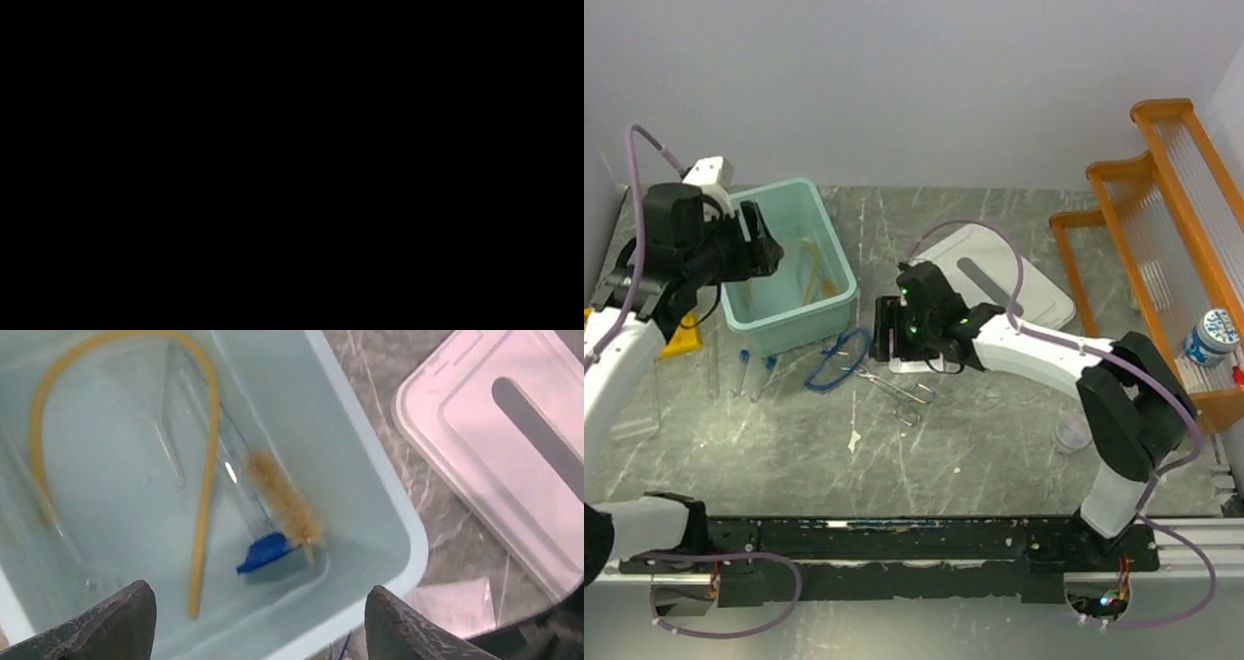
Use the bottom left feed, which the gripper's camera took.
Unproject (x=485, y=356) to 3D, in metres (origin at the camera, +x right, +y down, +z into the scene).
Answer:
(0.186, -0.133, 0.509)

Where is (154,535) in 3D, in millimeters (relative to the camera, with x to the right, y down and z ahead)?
(-104, 30, 384)

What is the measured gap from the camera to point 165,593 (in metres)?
0.378

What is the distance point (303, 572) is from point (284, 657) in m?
0.148

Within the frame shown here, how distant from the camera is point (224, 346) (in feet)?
1.272

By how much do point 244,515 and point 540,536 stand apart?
28.4 cm

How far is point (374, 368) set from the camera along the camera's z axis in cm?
48.2

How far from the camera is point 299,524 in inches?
14.06

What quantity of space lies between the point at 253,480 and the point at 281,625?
12.2 centimetres

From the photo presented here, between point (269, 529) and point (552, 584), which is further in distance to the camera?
point (552, 584)

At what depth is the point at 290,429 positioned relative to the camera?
356 millimetres

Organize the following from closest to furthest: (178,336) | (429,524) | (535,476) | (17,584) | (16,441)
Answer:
(17,584)
(16,441)
(178,336)
(429,524)
(535,476)

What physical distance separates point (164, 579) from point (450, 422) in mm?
291

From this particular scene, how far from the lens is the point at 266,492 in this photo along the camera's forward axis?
37.3cm

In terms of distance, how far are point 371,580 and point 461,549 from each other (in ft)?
0.680

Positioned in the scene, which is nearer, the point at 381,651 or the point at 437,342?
the point at 381,651

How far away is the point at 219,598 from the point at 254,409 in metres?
0.146

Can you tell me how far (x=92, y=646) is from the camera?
0.098 metres

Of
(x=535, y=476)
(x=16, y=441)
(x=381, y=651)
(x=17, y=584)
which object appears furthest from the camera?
(x=535, y=476)

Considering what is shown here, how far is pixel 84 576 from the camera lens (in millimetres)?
362

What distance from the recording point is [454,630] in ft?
1.459

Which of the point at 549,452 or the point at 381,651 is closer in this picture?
the point at 381,651

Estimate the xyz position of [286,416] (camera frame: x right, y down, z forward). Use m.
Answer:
(-0.004, -0.052, 0.353)
